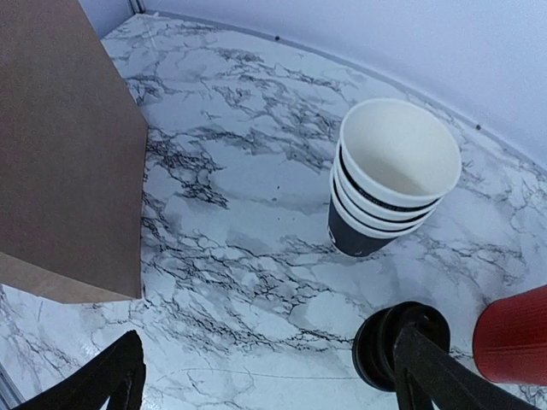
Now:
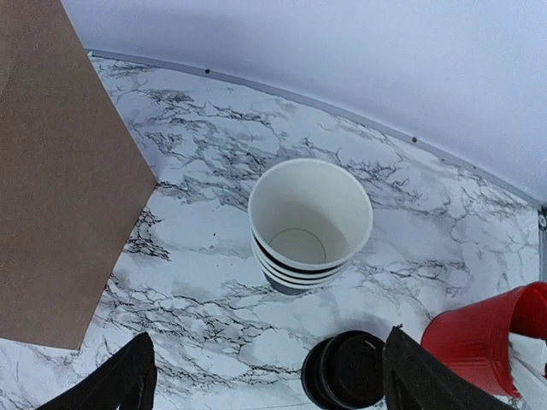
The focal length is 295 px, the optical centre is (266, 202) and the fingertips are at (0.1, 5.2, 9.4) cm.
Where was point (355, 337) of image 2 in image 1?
[415, 308]
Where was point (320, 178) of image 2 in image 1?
[408, 122]
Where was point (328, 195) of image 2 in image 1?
[414, 142]
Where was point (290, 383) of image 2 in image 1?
[339, 353]
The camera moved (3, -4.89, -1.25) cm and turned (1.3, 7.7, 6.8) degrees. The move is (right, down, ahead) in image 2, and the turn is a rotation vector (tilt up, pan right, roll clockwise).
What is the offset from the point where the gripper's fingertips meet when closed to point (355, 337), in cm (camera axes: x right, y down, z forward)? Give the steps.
In image 1: (415, 308)
Lens distortion: too large to triangulate
Depth by eye ≈ 27.6 cm
Right of the camera ≈ 9.2 cm
Down from the camera ≈ 14.1 cm
Offset = (right, down, depth) - fingertips = (9.2, 14.1, 27.6) - (0.1, 5.2, 9.4) = (9.1, 8.9, 18.2) cm
Between the fingers? no
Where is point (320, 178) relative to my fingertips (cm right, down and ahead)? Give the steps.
In image 1: (408, 122)
Lens distortion: too large to triangulate
Depth by eye ≈ 23.8 cm
Right of the camera = (x - centre x) · depth / focal length = (320 - 266) · 23.8 / 295 = 4.4 cm
Down from the camera = (y - centre y) · depth / focal length = (178 - 202) · 23.8 / 295 = -1.9 cm
Offset = (right, down, depth) - fingertips = (4.4, -1.9, 23.8) - (0.1, 5.2, 9.4) = (4.3, -7.1, 14.4) cm
Between the fingers? no
